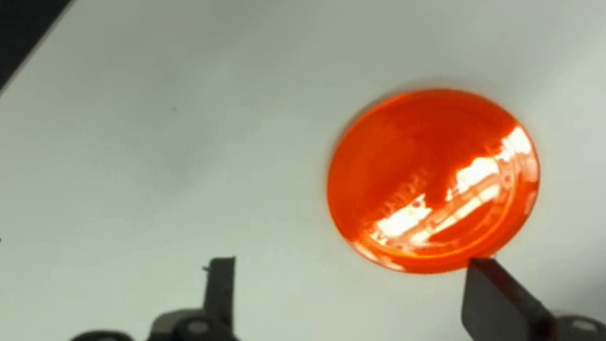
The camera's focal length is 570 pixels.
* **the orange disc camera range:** 192 mm
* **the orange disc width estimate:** 70 mm
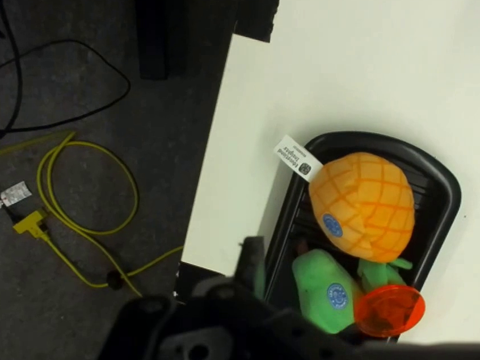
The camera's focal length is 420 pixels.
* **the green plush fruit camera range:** 381 mm
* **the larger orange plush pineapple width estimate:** 81 mm
